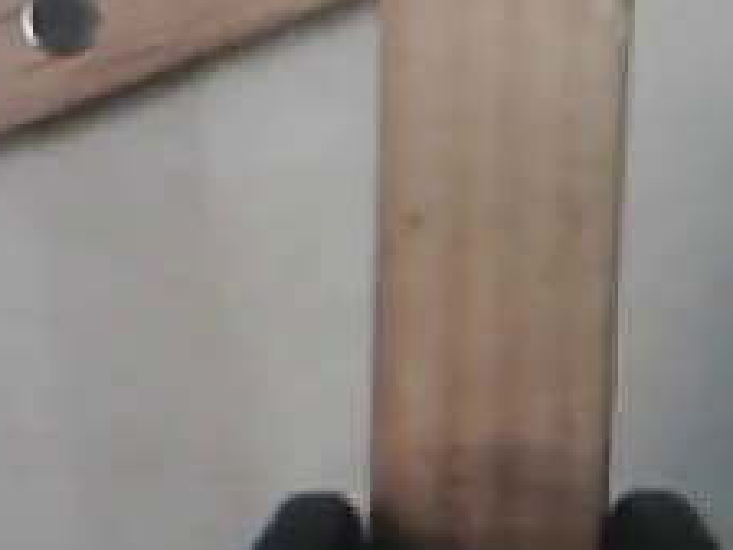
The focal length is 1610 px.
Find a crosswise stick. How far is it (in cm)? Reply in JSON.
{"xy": [502, 67], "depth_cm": 10.2}
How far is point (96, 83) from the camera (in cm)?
18.1
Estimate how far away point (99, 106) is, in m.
0.187
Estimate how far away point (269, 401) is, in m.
0.189
